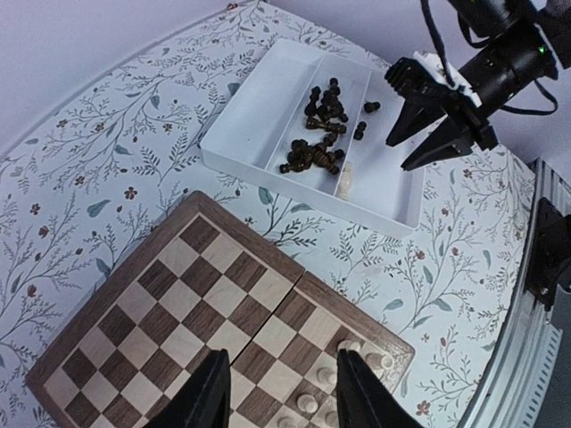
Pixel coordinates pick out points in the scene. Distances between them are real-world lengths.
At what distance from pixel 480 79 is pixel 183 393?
0.316 metres

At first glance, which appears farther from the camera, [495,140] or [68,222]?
[68,222]

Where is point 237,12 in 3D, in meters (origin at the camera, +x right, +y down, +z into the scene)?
(-0.095, -0.413, 0.544)

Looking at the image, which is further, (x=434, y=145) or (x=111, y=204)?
(x=111, y=204)

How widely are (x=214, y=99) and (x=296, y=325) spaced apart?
32.4 cm

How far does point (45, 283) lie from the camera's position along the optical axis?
10.48 inches

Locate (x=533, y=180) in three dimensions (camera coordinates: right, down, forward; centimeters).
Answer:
(47.4, -5.4, 43.8)

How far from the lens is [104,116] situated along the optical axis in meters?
0.380

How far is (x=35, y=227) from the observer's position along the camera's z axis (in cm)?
29.2

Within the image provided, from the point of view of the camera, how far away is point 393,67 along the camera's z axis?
208 mm

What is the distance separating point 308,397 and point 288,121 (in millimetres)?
311

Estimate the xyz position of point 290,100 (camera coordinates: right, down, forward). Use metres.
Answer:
(0.011, -0.159, 0.425)

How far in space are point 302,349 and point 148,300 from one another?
149mm

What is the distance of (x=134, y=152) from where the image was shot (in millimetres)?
357

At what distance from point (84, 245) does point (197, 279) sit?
0.149 metres

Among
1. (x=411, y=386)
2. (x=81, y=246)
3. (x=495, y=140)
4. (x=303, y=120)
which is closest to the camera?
(x=495, y=140)

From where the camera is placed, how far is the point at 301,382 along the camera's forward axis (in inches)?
9.49

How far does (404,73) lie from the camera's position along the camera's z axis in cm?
19.9

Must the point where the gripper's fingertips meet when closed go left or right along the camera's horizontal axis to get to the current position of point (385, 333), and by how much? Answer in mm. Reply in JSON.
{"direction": "right", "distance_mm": 100}

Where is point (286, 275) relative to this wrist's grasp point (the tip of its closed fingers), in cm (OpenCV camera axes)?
(0.3, 1.1, 19.1)

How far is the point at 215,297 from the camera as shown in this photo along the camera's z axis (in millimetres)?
267

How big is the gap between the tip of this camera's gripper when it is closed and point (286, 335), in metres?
0.177

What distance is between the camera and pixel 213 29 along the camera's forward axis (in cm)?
50.3

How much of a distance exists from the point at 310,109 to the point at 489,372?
1.387 ft

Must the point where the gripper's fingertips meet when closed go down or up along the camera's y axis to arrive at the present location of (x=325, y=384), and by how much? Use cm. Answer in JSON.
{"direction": "down", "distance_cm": 10.6}

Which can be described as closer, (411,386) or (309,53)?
(411,386)

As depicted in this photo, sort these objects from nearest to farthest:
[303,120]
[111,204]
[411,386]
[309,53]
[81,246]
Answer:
[411,386]
[81,246]
[111,204]
[303,120]
[309,53]
